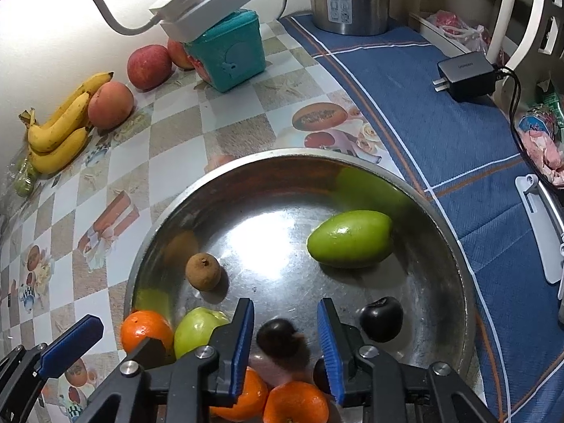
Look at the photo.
Suppose a detector swapped the horizontal pixel positions of the black charger and the large green fruit at x=350, y=239, with x growing rightward. Would the x-value it gives the black charger be too large or too small?
Answer: Too small
If I poke the left side of the dark plum, as seen in the image, does it move closer to the black charger?
Answer: Yes
Which side of the frame, right or left, holds the blue cloth at x=406, y=104?
Answer: Right
Were the small brown fruit at x=204, y=271 swapped with the large green fruit at x=350, y=239, would the small brown fruit at x=204, y=271 move toward the left side of the frame?
Answer: No
